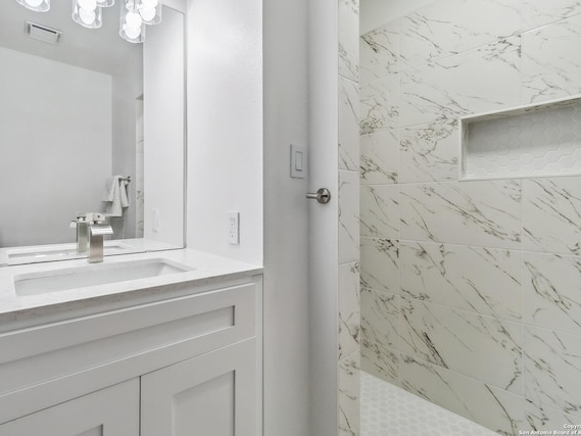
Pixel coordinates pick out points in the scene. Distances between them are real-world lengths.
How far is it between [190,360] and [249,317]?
22cm

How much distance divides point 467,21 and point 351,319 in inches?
63.3

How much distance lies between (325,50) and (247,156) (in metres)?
0.47

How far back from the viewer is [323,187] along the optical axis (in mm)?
1139

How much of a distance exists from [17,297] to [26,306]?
3.8 inches

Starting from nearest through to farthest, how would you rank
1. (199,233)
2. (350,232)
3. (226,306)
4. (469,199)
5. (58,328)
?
1. (58,328)
2. (226,306)
3. (350,232)
4. (199,233)
5. (469,199)

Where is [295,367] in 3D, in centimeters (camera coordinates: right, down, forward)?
(2, 54, 115)

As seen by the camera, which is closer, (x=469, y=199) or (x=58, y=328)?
(x=58, y=328)

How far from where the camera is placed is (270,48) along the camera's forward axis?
42.1 inches

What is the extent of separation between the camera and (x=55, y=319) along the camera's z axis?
26.0 inches

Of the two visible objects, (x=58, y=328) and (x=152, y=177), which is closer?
(x=58, y=328)

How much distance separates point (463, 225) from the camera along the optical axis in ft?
5.53

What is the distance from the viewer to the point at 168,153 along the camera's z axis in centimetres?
148

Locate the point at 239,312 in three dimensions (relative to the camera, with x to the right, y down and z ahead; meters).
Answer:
(-0.16, 0.30, 0.98)

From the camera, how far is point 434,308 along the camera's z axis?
5.89 feet

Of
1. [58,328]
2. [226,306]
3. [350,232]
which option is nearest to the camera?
[58,328]

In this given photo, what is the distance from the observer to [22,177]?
1.11 meters

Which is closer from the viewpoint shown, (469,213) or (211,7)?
(211,7)

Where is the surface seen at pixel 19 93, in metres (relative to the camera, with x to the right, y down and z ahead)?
(-0.97, -0.45, 1.10)

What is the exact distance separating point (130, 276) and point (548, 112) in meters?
1.94

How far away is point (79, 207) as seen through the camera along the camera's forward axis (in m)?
1.22

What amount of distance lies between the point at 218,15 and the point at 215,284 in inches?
42.4

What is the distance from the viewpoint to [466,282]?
168cm
